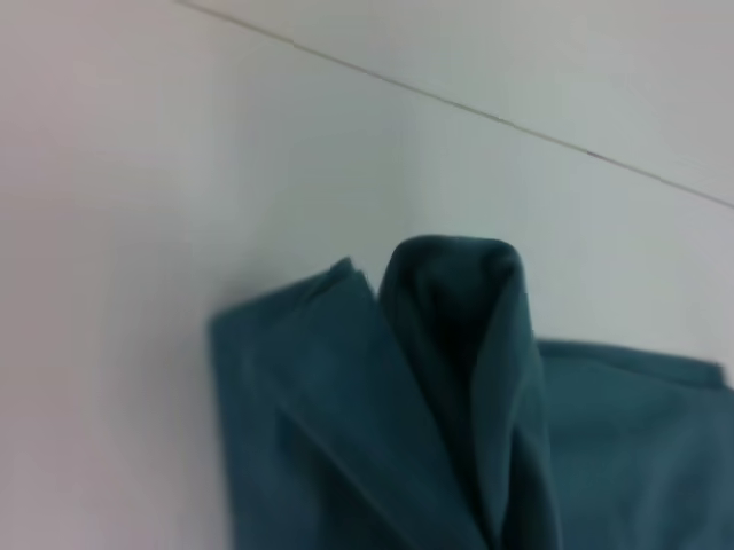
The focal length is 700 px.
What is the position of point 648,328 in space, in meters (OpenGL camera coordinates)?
(0.190, -0.032, -0.462)

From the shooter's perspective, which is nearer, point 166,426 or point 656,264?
point 166,426

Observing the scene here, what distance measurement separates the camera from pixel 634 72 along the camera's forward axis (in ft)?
1.912

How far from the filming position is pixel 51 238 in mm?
266

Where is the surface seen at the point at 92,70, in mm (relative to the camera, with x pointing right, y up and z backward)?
(-113, 89, -300)

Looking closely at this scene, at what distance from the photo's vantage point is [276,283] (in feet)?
1.028

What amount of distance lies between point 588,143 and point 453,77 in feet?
0.412

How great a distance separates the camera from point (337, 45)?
392mm

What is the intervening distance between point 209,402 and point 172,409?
0.015 meters

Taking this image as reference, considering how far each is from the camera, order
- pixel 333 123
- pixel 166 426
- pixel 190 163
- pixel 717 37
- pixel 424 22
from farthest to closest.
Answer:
pixel 717 37 > pixel 424 22 > pixel 333 123 > pixel 190 163 > pixel 166 426

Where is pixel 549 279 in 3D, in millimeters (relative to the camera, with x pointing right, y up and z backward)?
(115, 1, -423)

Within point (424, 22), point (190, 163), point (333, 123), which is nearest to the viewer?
point (190, 163)

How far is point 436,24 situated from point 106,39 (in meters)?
0.222

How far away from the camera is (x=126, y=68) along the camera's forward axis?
1.014 ft

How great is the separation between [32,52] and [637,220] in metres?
0.398

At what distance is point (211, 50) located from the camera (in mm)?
340

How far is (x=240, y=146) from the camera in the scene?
329 mm

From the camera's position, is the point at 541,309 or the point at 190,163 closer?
the point at 190,163

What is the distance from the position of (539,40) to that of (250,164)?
0.288 meters

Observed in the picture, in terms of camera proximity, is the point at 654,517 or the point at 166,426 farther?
the point at 654,517

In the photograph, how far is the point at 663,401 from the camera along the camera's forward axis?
1.437 feet

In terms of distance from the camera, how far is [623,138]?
53.4cm

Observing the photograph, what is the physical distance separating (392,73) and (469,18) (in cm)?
10.1
